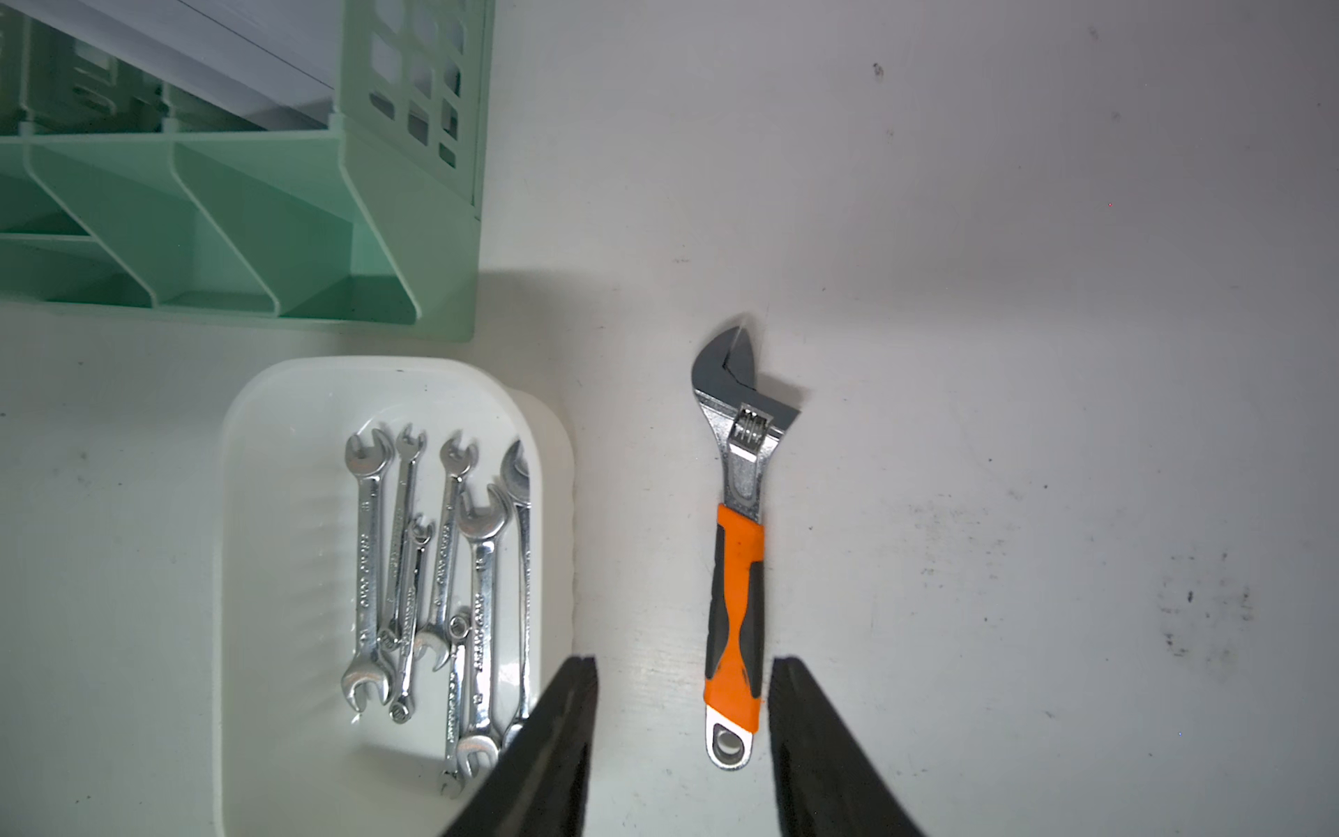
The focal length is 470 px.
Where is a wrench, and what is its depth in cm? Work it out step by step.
Pixel: (369, 460)
Endpoints: (366, 684), (370, 447)
Apparent size = √((370 − 366)² + (684 − 447)²) = 237 px
Real size ≈ 12.9 cm
Depth = focal length × real size / apparent size = 470 × 12.9 / 237 = 25.6 cm
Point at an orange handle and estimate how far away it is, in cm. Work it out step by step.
Pixel: (732, 695)
Endpoints: (709, 618), (763, 619)
Apparent size = √((763 − 709)² + (619 − 618)²) = 54 px
Real size ≈ 2.6 cm
Depth = focal length × real size / apparent size = 470 × 2.6 / 54 = 22.6 cm
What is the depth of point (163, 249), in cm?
26.1
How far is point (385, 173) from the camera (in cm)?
19.8
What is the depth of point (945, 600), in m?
0.222
